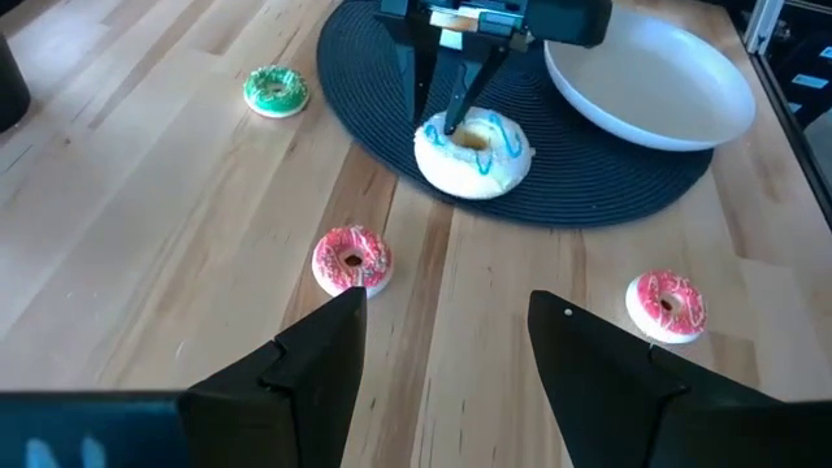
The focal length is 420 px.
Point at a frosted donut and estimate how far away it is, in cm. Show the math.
Location: (475, 163)
Endpoints: (415, 152), (533, 152)
Span in pixels = 533 − 415 = 118 px
True span ≈ 8.8 cm
Distance from the camera = focal length × true span ÷ span in pixels = 420 × 8.8 ÷ 118 = 31.3 cm
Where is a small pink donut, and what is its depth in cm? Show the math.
Location: (666, 306)
Endpoints: (627, 306), (703, 306)
Span in pixels = 703 − 627 = 76 px
True span ≈ 4.7 cm
Distance from the camera = focal length × true span ÷ span in pixels = 420 × 4.7 ÷ 76 = 26.0 cm
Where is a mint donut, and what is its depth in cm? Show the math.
Location: (276, 91)
Endpoints: (245, 86), (307, 98)
Span in pixels = √((307 − 245)² + (98 − 86)²) = 63 px
True span ≈ 4.8 cm
Distance from the camera = focal length × true span ÷ span in pixels = 420 × 4.8 ÷ 63 = 32.0 cm
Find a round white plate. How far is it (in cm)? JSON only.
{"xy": [654, 85], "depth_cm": 42.4}
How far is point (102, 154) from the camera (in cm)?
29.2
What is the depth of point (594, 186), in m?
0.339
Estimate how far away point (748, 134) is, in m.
0.413
